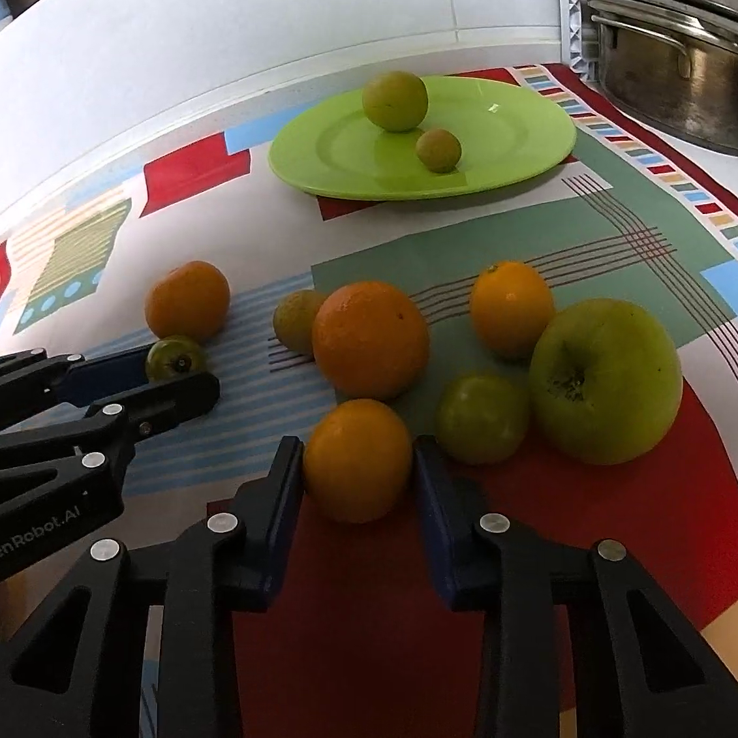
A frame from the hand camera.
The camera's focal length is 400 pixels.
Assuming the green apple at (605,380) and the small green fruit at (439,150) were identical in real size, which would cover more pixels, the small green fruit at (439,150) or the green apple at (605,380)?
The green apple
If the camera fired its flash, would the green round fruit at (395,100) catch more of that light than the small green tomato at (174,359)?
No
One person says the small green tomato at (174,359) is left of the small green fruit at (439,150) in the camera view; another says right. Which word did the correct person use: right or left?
Left
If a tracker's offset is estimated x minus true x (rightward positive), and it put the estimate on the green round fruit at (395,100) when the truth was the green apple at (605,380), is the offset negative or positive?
Negative
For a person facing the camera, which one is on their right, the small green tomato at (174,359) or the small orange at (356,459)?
The small green tomato
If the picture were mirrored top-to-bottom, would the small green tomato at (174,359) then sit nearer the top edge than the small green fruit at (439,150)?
Yes
